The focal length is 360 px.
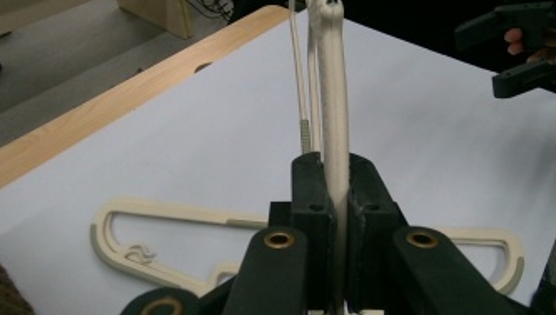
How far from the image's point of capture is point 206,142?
0.450 meters

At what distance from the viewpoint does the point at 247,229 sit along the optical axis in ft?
1.202

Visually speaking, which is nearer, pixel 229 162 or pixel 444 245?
pixel 444 245

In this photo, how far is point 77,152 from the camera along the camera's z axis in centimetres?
44.1

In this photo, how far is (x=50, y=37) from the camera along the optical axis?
70.30 inches

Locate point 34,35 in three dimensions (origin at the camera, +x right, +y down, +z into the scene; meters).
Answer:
(-1.196, -0.599, 1.803)

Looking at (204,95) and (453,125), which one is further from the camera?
(204,95)

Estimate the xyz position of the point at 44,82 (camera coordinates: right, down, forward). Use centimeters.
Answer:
(-98.3, -31.7, 154.4)

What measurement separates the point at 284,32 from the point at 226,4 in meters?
1.482

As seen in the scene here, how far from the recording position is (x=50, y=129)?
0.499 meters

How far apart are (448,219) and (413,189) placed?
0.048 metres

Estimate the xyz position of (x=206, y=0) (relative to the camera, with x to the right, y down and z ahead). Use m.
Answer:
(-0.365, -0.802, 1.857)

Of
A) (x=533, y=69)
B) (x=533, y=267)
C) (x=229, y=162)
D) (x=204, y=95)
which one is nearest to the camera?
(x=533, y=69)

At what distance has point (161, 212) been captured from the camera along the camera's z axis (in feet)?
1.240

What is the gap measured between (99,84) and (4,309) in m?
1.450

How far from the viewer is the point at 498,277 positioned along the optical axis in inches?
12.76

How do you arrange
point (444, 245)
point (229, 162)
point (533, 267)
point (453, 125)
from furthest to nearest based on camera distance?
point (453, 125) > point (229, 162) > point (533, 267) > point (444, 245)

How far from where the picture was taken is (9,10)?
3.982 feet

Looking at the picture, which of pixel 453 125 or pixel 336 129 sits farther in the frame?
pixel 453 125

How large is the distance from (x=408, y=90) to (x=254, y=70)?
0.228 m

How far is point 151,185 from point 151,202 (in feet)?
0.077

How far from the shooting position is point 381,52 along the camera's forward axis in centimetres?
58.1
